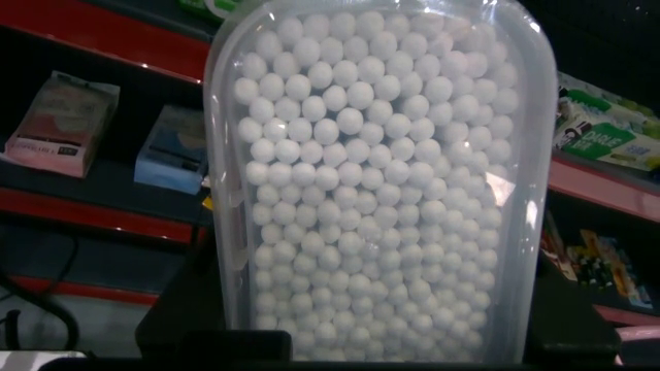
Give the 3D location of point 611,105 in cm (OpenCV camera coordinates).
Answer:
(39.0, -10.8, 46.3)

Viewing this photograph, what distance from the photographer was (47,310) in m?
0.883

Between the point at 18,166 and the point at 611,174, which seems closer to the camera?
the point at 611,174

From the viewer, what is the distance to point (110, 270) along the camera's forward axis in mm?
905

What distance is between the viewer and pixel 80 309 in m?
0.918

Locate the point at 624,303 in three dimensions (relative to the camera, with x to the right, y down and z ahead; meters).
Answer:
(0.862, 0.337, 0.979)

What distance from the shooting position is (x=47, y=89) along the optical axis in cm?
64.5

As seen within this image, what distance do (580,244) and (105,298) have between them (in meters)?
1.342

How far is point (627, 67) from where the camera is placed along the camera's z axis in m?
0.600

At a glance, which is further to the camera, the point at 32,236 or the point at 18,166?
the point at 32,236

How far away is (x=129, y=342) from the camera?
924 mm

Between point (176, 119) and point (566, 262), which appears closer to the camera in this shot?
point (176, 119)

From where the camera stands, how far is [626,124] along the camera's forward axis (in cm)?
43.3

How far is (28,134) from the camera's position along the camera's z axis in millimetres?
596

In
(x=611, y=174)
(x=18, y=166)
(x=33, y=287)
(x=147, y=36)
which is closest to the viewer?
(x=147, y=36)

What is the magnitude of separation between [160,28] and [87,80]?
51.9 centimetres

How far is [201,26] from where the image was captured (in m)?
0.319

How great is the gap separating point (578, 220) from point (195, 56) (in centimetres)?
118.4

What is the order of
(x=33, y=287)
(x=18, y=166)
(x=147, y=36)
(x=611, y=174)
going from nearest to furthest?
(x=147, y=36), (x=611, y=174), (x=18, y=166), (x=33, y=287)

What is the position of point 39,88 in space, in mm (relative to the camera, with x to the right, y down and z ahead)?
(-543, -188, 673)

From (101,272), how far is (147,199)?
407mm

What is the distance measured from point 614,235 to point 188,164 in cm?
126.0

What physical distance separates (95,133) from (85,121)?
0.030m
